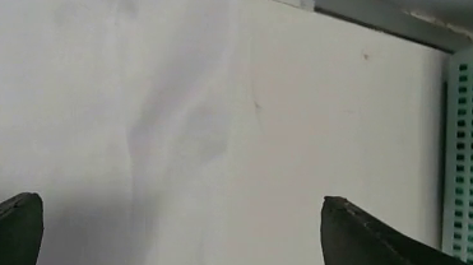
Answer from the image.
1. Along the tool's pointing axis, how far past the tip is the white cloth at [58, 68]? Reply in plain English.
It's 7.6 cm.
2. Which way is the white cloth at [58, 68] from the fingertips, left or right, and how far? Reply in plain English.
5.3 cm to the left, more or less.
